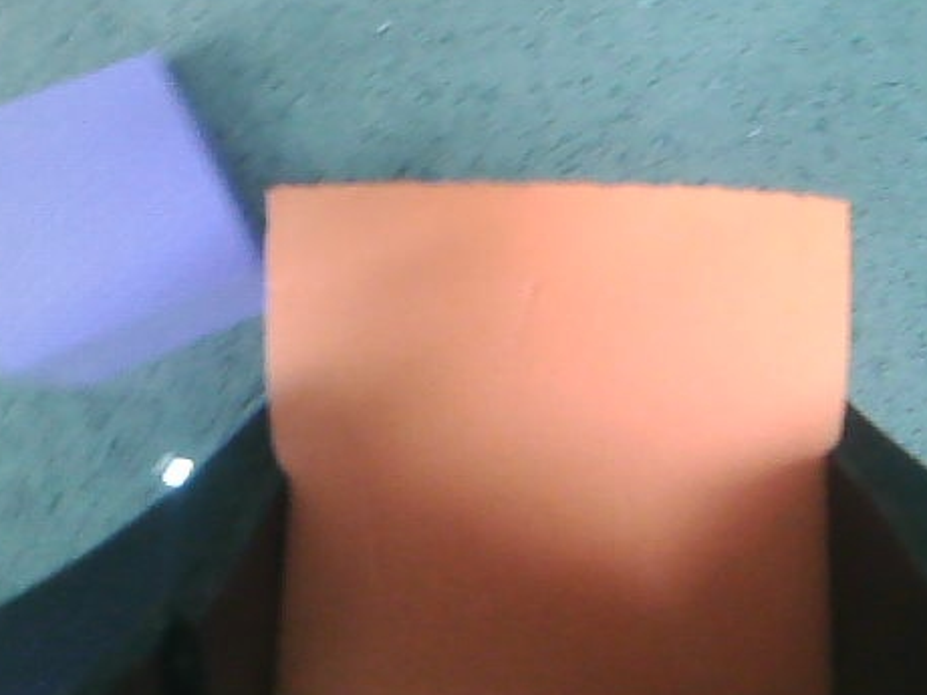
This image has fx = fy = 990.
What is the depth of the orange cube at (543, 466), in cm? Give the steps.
True size ≈ 5.2 cm
Edges: (283, 466), (825, 466)
Size in the image = 825 - 283 = 542 px
Depth = focal length · true size / size in the image = 990 · 5.2 / 542 = 9.5 cm
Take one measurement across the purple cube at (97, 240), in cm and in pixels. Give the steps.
True size ≈ 7.4 cm
Edges: (35, 94), (147, 359)
Size in the image = √((147 - 35)² + (359 - 94)²) = 288 px
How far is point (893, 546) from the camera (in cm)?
8.3
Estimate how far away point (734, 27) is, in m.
0.331
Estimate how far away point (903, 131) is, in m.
0.331
